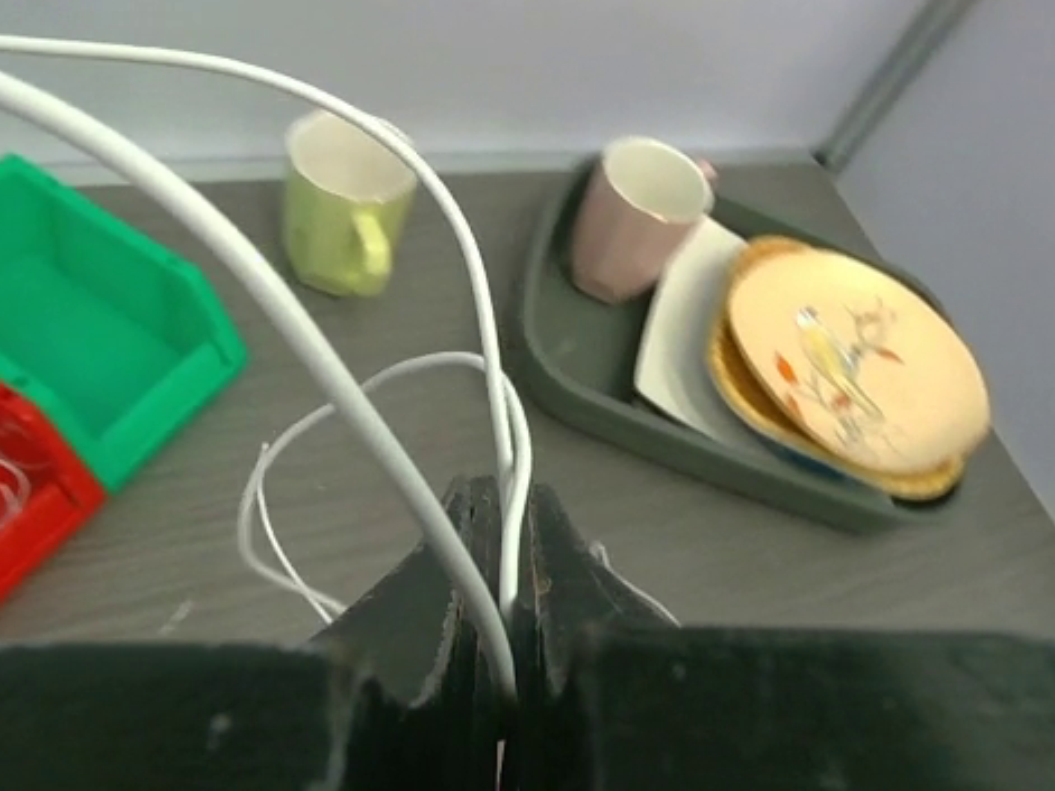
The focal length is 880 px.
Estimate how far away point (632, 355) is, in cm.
67.9
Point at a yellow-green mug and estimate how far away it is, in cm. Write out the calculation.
Location: (361, 209)
Opposite edges: (285, 201), (408, 208)
Span in pixels = √((408 − 285)² + (208 − 201)²) = 123 px
True span ≈ 7.8 cm
Depth = focal length × true span / span in pixels = 880 × 7.8 / 123 = 55.8 cm
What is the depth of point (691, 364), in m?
0.643
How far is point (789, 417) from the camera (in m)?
0.581
